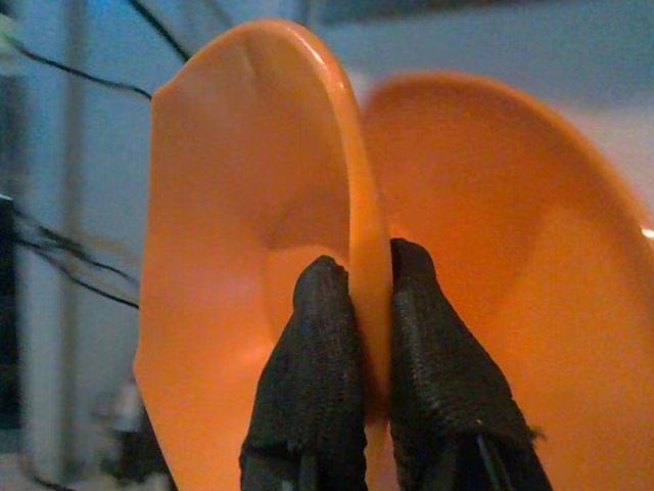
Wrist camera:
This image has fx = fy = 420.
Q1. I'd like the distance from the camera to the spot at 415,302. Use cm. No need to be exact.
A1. It's 7 centimeters away.

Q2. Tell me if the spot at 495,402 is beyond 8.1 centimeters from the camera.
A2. No

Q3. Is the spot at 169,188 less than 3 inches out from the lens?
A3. No

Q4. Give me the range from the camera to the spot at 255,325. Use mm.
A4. Depth: 216 millimeters.

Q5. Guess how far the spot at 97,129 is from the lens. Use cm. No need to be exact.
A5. I'd estimate 39 centimeters.

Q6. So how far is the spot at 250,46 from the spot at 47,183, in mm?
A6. That's roughly 371 millimeters.

